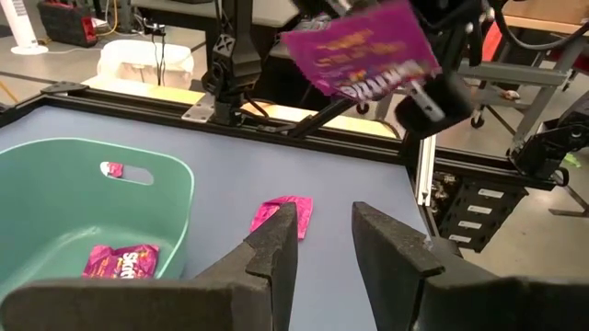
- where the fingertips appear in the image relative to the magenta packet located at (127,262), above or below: Above.
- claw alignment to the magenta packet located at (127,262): Left 0.194 meters, down 0.150 meters.
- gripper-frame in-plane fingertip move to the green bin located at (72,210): Left 0.271 meters, down 0.106 meters.
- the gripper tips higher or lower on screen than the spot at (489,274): Higher.
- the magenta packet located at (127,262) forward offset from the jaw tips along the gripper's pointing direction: 0.170 meters.
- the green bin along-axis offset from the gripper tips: 0.207 meters.
